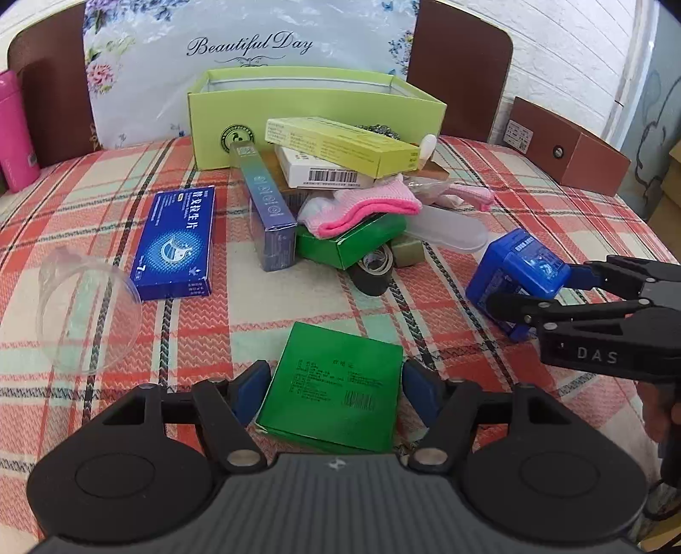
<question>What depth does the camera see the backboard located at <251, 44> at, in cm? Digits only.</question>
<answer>32.0</answer>
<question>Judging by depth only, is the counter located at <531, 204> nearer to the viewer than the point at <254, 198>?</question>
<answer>no</answer>
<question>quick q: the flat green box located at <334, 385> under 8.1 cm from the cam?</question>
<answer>no</answer>
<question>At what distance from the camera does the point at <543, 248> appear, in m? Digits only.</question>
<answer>0.192</answer>
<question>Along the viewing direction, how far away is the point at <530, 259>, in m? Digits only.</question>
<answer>0.180</answer>
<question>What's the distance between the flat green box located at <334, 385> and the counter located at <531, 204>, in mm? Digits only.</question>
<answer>391</answer>
